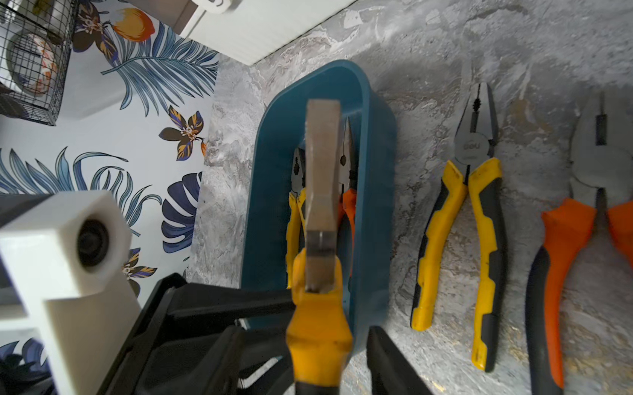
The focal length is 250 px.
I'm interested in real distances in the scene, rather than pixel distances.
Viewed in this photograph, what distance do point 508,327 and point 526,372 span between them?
0.02m

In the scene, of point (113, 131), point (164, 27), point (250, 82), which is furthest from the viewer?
point (164, 27)

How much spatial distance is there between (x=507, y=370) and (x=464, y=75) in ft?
0.64

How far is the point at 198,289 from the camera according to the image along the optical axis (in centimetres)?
14.2

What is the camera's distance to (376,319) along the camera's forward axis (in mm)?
202

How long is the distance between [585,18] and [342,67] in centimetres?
15.2

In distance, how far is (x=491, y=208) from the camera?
167mm

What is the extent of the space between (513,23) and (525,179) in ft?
0.35

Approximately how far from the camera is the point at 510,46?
0.19 metres

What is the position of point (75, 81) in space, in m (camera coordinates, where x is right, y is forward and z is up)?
(-0.525, 0.527, 0.236)

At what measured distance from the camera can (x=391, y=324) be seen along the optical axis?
220mm

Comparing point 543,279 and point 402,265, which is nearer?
point 543,279

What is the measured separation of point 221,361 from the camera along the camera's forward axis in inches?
3.03

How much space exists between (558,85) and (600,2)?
0.05 metres

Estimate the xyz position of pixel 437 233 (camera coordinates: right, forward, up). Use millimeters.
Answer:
(88, 189, -25)

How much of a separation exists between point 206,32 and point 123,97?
349mm

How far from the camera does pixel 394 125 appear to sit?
0.773 feet

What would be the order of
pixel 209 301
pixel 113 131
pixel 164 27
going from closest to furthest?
pixel 209 301 < pixel 113 131 < pixel 164 27

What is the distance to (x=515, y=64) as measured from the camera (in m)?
0.18

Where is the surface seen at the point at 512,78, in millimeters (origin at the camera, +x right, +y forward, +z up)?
(136, 183, 77)

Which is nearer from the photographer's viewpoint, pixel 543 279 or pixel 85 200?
pixel 85 200

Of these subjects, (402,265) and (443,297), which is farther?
(402,265)

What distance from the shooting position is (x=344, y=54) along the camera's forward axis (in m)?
0.31
